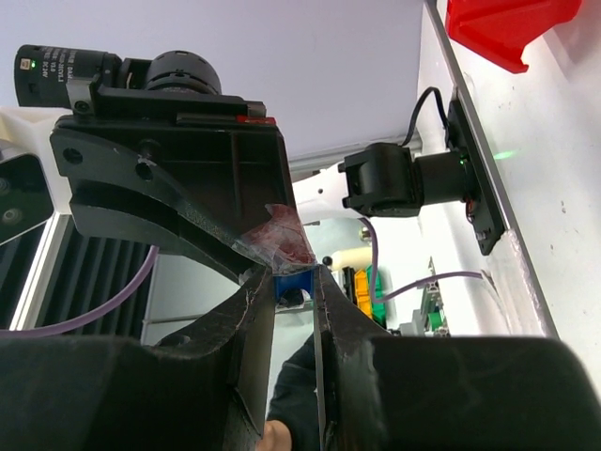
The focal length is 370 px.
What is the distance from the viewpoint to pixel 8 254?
2.436 m

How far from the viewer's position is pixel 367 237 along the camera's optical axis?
272.3 cm

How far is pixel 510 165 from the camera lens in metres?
0.353

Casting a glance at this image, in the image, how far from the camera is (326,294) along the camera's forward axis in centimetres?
10.7

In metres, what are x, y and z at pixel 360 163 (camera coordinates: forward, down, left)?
(0.448, -0.072, -0.063)

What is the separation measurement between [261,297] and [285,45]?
59.9 cm

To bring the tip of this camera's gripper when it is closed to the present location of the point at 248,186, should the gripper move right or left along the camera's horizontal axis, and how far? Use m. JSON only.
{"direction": "left", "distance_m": 0.021}

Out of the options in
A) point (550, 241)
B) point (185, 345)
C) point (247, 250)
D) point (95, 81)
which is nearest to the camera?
point (185, 345)

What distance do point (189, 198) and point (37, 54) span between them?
6.13 inches

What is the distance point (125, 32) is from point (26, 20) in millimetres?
140

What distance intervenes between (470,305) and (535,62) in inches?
16.79

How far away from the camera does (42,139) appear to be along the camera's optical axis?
0.180 meters

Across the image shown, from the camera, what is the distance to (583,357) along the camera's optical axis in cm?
3.3

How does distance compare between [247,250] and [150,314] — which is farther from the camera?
[150,314]

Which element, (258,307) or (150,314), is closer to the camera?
(258,307)

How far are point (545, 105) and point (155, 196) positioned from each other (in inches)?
10.90

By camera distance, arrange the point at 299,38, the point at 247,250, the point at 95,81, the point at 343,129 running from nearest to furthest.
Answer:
the point at 247,250 < the point at 95,81 < the point at 299,38 < the point at 343,129

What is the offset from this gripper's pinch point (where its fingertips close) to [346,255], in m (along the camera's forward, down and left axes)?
(2.394, 0.197, -0.267)

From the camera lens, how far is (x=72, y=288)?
8.380 feet

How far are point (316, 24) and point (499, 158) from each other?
14.97 inches

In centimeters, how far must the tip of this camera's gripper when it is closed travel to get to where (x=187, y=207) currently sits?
5.2

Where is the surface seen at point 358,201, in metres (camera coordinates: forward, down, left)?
(0.440, -0.026, -0.060)

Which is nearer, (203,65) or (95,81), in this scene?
(95,81)

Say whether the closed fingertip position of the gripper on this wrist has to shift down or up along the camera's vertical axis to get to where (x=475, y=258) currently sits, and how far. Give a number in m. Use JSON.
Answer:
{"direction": "down", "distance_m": 0.033}

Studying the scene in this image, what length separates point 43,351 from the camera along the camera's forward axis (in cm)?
3.4

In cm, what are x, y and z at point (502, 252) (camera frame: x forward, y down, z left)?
(38.9, 3.0, -20.7)

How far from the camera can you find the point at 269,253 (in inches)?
5.47
